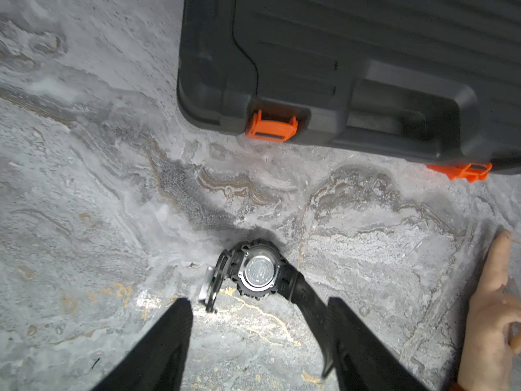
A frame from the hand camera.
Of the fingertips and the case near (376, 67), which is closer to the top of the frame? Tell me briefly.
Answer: The case near (376, 67) is nearer the top of the frame than the fingertips.
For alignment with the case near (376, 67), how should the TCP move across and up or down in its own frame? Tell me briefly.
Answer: Just 9.0 cm to the right and 8.8 cm up.
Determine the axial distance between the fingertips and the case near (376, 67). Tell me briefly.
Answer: About 12.8 cm along the axis.
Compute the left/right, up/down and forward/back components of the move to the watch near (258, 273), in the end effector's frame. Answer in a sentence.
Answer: Move 0.1 cm to the left, 7.8 cm down and 9.3 cm forward.
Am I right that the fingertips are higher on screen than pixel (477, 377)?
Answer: Yep.
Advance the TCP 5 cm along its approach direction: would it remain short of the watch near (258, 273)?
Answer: Yep
